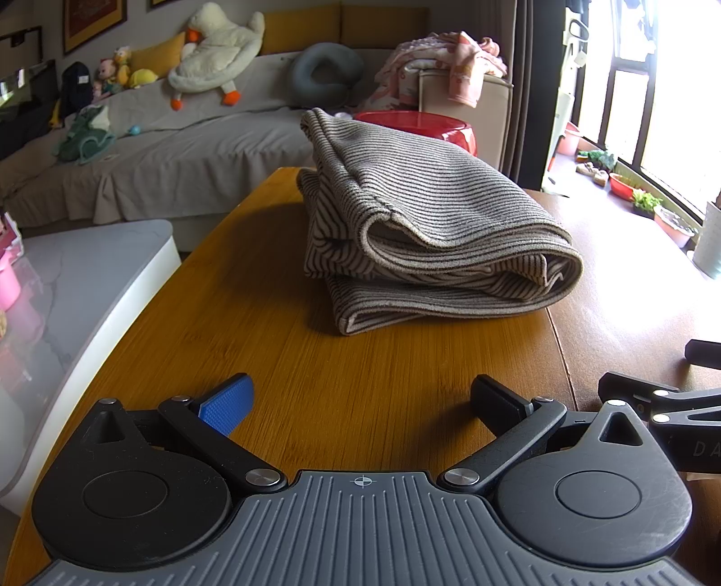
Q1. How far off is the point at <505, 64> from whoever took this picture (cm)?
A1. 77.9

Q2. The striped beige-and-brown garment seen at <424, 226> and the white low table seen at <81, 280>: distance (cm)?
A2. 57.5

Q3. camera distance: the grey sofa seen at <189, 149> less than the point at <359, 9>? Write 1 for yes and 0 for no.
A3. 1

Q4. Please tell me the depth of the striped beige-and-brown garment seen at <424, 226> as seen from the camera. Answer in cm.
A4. 16.8

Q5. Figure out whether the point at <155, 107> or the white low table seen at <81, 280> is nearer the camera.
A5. white low table seen at <81, 280>

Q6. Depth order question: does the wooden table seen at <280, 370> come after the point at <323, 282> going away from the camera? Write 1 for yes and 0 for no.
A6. 0

